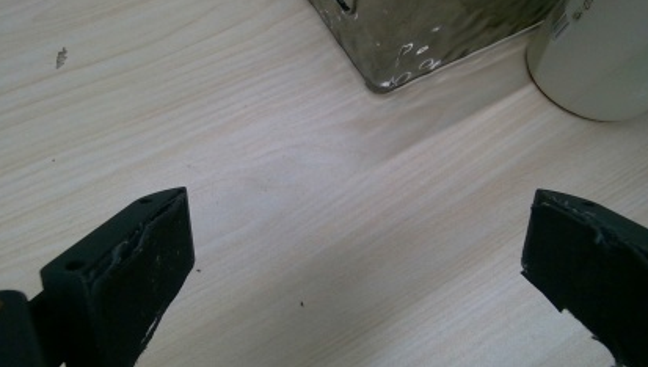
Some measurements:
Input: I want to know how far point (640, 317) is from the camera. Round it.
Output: About 6 centimetres.
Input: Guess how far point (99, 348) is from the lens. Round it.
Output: Depth: 6 centimetres.
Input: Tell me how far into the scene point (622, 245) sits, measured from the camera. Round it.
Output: 6 centimetres, roughly.
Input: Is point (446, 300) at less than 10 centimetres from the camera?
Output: no
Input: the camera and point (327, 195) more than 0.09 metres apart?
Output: yes
